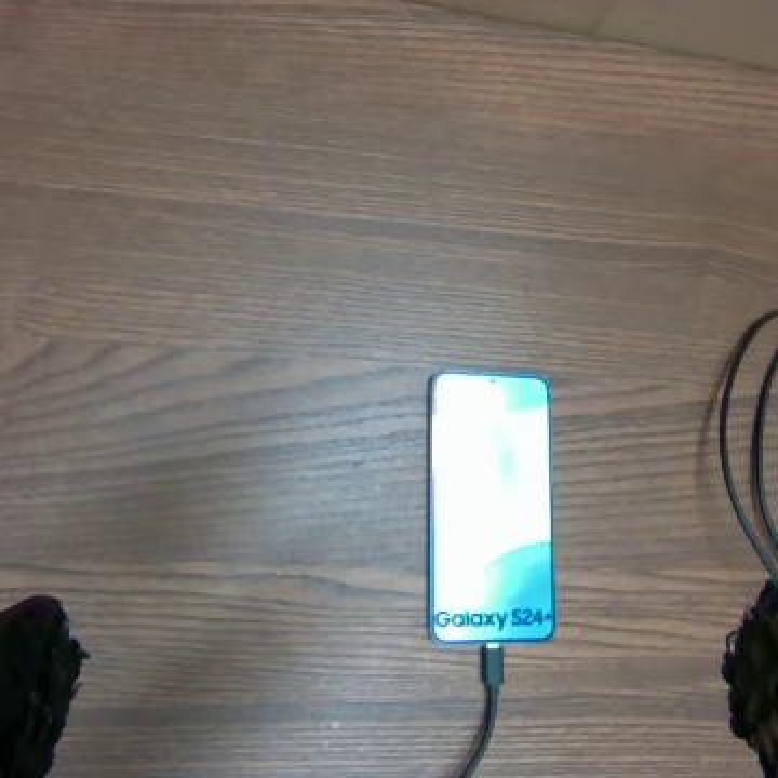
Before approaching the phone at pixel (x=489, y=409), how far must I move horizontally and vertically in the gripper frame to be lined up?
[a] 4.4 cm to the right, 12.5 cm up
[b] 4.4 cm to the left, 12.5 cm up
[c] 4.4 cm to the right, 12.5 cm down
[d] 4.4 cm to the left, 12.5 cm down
c
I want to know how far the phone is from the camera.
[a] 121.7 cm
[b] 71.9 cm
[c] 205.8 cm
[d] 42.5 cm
d
